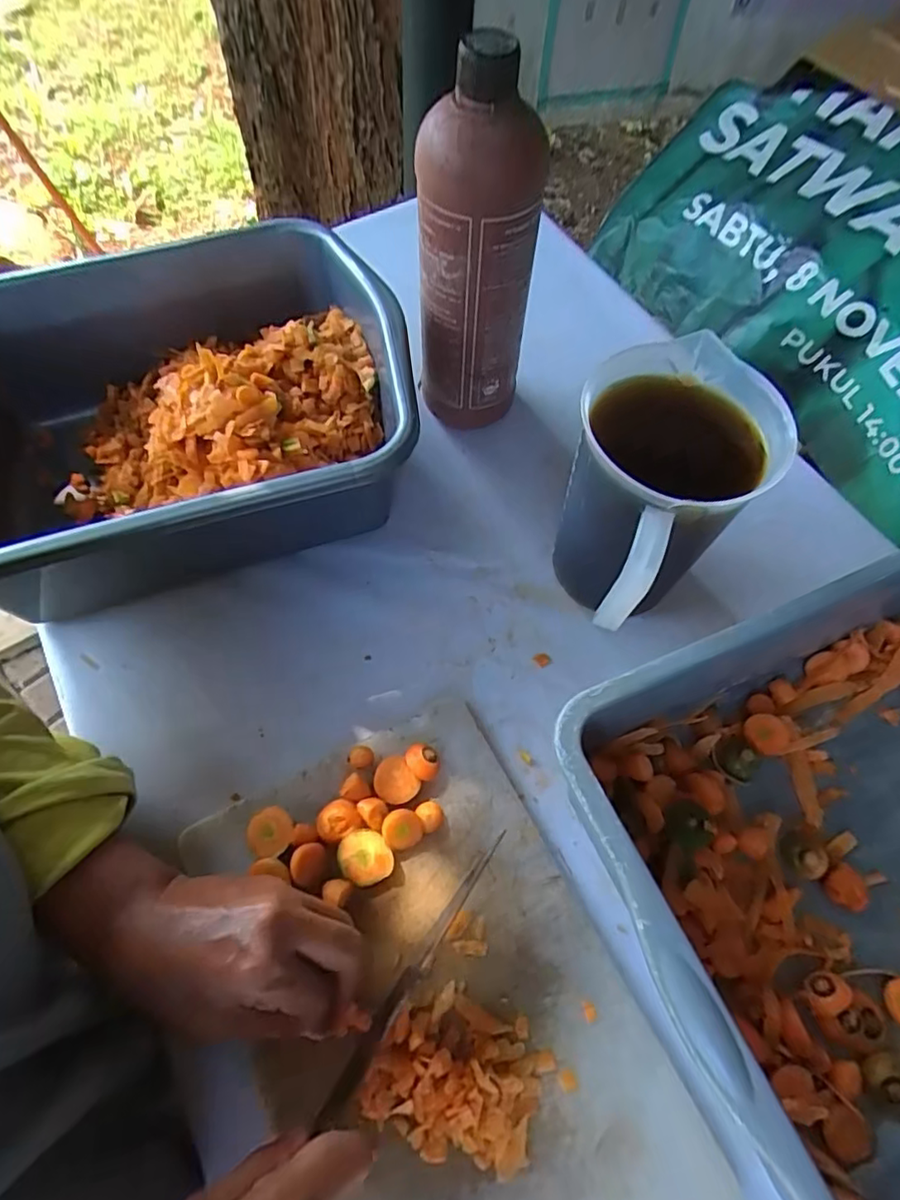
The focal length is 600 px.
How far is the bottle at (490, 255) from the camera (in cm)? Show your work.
Opposite edges: (479, 29), (479, 428)
Real span ≈ 28.8 cm
Span in pixels = 428 − 29 = 399 px
Depth = focal length × real span / span in pixels = 600 × 28.8 / 399 = 43.3 cm
